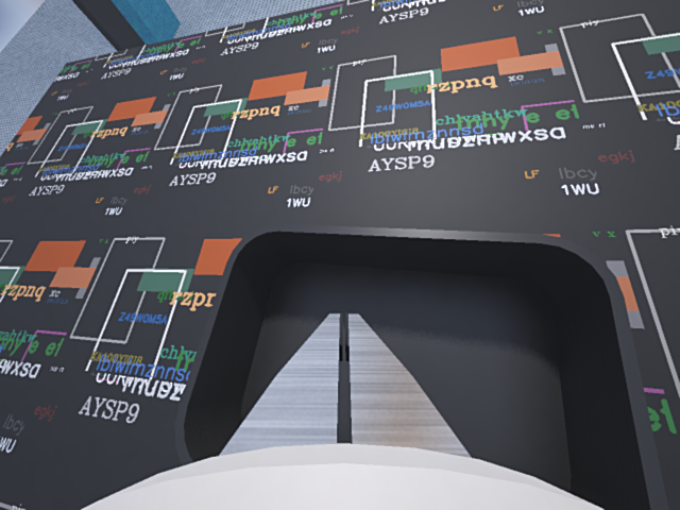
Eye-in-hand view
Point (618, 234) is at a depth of 26cm.
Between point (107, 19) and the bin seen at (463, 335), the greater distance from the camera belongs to point (107, 19).
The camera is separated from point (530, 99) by 34cm.
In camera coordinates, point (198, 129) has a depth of 46cm.
